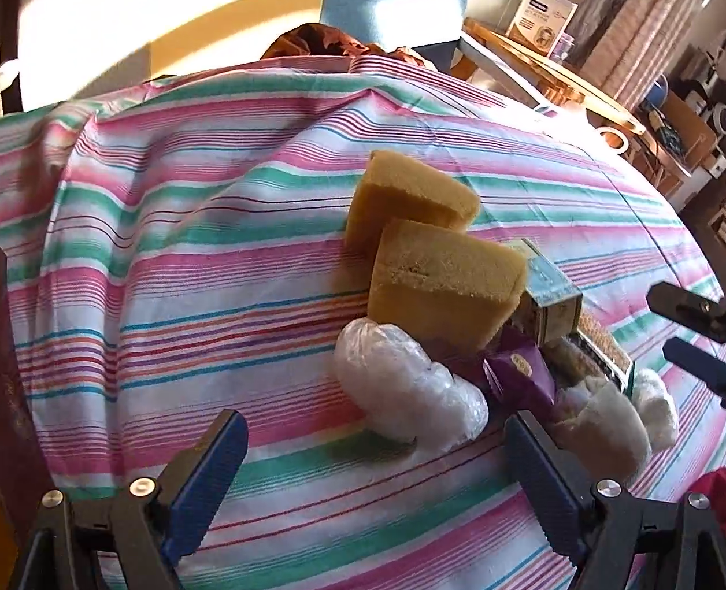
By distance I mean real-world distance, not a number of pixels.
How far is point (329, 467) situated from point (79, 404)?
0.412ft

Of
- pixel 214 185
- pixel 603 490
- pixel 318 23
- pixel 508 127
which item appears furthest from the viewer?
pixel 318 23

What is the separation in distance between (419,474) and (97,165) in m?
0.294

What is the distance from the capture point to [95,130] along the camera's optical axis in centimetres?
21.8

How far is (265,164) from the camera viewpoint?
0.225 m

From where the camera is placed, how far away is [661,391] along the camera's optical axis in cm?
18.3

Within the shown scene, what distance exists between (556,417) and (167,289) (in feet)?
0.721

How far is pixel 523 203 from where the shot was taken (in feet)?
1.021

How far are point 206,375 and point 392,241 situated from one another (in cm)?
11.3

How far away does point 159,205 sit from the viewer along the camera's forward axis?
195 mm

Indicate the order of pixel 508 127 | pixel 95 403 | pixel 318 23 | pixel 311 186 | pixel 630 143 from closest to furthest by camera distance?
pixel 95 403, pixel 311 186, pixel 508 127, pixel 318 23, pixel 630 143

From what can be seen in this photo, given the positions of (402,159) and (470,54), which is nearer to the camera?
(402,159)

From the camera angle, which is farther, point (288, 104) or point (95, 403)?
point (288, 104)

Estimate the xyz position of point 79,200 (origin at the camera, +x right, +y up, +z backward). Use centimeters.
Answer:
(-18.4, 6.4, -17.0)

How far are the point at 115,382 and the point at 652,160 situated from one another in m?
2.176

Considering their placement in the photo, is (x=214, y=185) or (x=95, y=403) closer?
(x=95, y=403)

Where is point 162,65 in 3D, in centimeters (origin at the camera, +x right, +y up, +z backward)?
(-45.1, 52.0, -57.6)

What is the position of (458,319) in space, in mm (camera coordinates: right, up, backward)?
(46, -12, -168)

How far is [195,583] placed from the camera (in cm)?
9.8

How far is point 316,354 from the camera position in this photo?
0.176m

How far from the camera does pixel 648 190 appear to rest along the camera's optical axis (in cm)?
50.4

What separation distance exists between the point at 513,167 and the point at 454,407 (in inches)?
12.09

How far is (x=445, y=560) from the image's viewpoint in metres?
0.130
